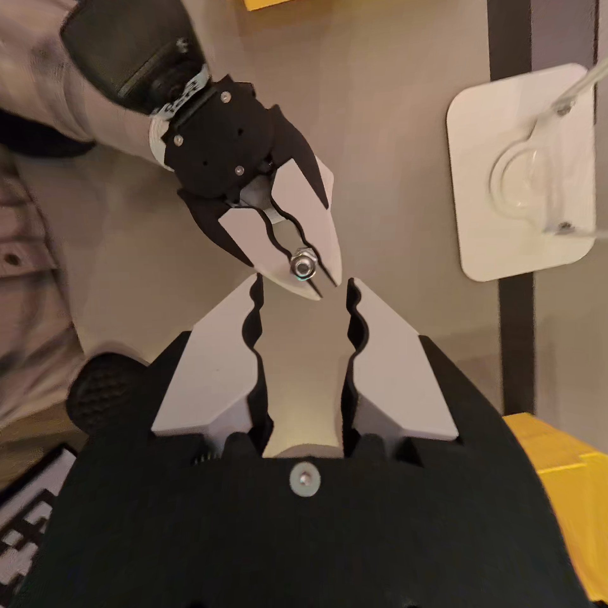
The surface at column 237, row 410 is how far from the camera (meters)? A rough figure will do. approximately 0.07 m
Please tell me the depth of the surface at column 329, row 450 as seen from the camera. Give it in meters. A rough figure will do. approximately 0.38 m
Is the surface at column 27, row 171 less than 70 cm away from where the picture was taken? yes
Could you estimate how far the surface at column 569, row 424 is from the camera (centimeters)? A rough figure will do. approximately 38 cm
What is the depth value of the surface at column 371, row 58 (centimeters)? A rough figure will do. approximately 29 cm
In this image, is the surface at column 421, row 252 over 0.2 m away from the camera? yes
